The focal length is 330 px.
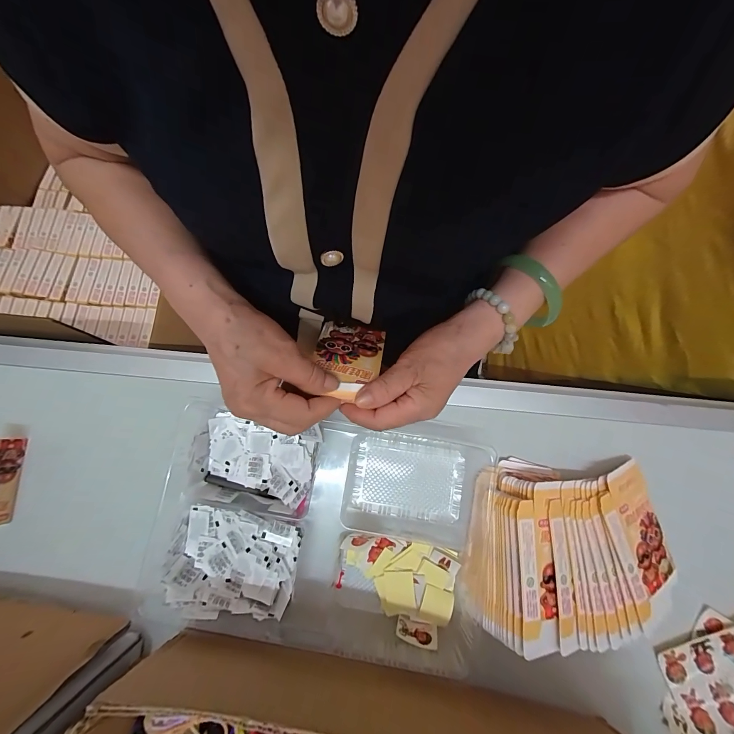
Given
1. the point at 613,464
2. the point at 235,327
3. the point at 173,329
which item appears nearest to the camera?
the point at 235,327

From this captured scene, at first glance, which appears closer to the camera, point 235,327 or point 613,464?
point 235,327

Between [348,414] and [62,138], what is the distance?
0.324 m

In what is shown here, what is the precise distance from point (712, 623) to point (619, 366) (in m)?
0.409

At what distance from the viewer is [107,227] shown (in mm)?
293

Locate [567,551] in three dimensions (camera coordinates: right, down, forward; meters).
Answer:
(0.191, 0.176, 0.311)

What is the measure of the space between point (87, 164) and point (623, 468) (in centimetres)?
59.3

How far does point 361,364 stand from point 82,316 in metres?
0.593

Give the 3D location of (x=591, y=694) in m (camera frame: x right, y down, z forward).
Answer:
(0.225, 0.328, 0.328)

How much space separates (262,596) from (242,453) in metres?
0.140

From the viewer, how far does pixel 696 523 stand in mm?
394

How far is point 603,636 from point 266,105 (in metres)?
0.491

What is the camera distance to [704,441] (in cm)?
42.4

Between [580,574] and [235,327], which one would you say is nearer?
[235,327]

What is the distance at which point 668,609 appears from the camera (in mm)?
338

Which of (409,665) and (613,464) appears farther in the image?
(613,464)

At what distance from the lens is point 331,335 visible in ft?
1.089

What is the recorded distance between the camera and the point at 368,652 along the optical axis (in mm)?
292

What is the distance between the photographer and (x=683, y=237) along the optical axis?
21.20 inches

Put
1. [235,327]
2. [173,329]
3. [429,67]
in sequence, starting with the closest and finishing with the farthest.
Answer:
[429,67], [235,327], [173,329]

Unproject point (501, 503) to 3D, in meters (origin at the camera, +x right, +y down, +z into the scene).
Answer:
(0.133, 0.136, 0.325)

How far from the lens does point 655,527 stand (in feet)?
1.135

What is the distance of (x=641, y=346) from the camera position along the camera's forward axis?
23.24 inches
